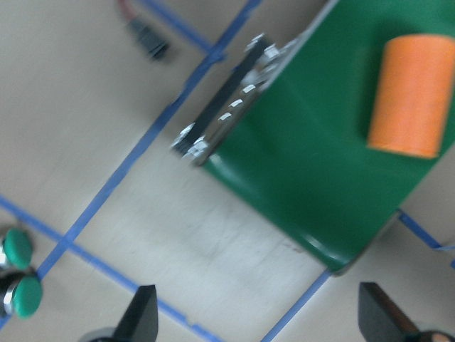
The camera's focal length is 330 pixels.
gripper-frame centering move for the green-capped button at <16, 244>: left 22 centimetres and down 3 centimetres
